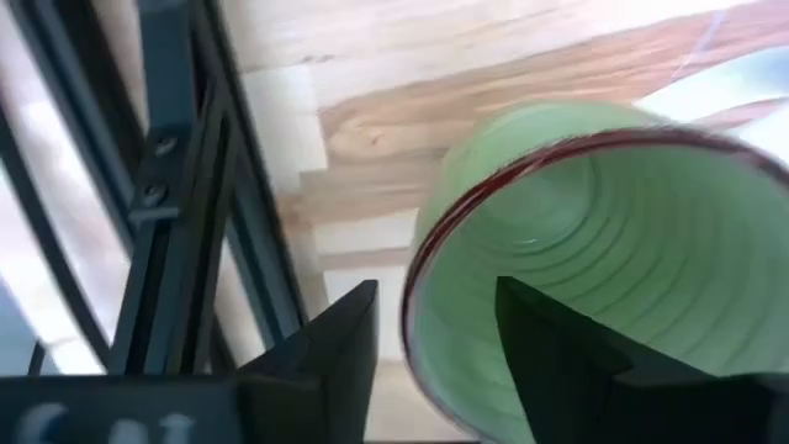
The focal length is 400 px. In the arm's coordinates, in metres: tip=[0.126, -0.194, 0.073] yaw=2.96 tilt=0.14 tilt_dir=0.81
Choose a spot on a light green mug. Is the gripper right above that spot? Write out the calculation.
Light green mug: at (592, 246)
Going straight down, the gripper lands at: (435, 295)
Error right in the image ~ 0.054 m
Error up in the image ~ -0.003 m
Image right, in the arm's axes = (cos(yaw), sin(yaw)) = (cos(2.96), sin(2.96)) = (-0.984, 0.181)
Image up, in the arm's axes = (-sin(yaw), cos(yaw)) = (-0.181, -0.984)
Move = error right * image right + error up * image up = 0.054 * (-0.984, 0.181) + (-0.003) * (-0.181, -0.984) = (-0.053, 0.013) m
Goal = tip + move = (0.126, -0.194) + (-0.053, 0.013) = (0.073, -0.181) m
Length of the move = sqrt((-0.053)**2 + 0.013**2) = 0.055 m
Lined up (within 0.02 m)? 0.055 >= 0.02, so no
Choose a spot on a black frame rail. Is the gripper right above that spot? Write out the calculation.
Black frame rail: at (216, 184)
Going straight down, the gripper lands at: (435, 295)
Error right in the image ~ -0.085 m
Error up in the image ~ 0.012 m
Image right, in the arm's axes = (cos(yaw), sin(yaw)) = (cos(2.96), sin(2.96)) = (-0.984, 0.181)
Image up, in the arm's axes = (-sin(yaw), cos(yaw)) = (-0.181, -0.984)
Move = error right * image right + error up * image up = -0.085 * (-0.984, 0.181) + 0.012 * (-0.181, -0.984) = (0.081, -0.027) m
Goal = tip + move = (0.126, -0.194) + (0.081, -0.027) = (0.207, -0.221) m
Length of the move = sqrt(0.081**2 + (-0.027)**2) = 0.085 m
Lined up (within 0.02 m)? 0.085 >= 0.02, so no
